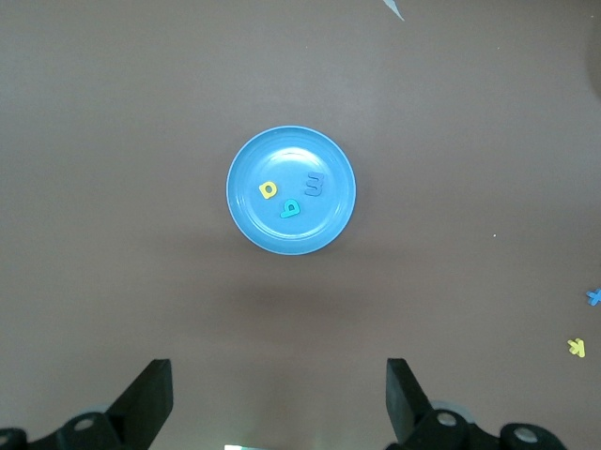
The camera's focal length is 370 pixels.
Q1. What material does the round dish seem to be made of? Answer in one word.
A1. Plastic

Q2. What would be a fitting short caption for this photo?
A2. Toy letters on a blue plate

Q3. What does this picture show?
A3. A blue plate holding three small letter shapes sits on a plain grey-brown surface, with two dark gripper fingers at the bottom and a few small colourful pieces at the right.

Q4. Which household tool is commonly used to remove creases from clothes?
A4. A clothes iron

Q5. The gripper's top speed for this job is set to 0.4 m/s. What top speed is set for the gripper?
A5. The gripper's top speed is set to 0.4 m/s.

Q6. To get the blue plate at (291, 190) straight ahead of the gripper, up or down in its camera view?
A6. Up.

